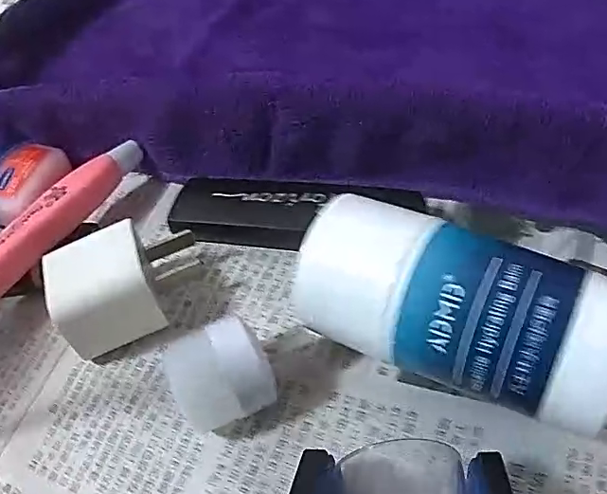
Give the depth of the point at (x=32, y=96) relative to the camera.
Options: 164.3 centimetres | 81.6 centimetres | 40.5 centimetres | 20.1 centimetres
20.1 centimetres
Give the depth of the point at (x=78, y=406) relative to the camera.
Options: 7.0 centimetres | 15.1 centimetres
15.1 centimetres
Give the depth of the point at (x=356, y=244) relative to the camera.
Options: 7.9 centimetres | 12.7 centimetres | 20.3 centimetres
12.7 centimetres
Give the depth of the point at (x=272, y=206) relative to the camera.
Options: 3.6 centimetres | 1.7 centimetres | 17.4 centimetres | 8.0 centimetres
17.4 centimetres
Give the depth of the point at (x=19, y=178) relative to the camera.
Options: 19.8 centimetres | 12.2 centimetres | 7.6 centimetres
19.8 centimetres
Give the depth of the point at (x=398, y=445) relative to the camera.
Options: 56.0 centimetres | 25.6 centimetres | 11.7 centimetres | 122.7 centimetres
11.7 centimetres
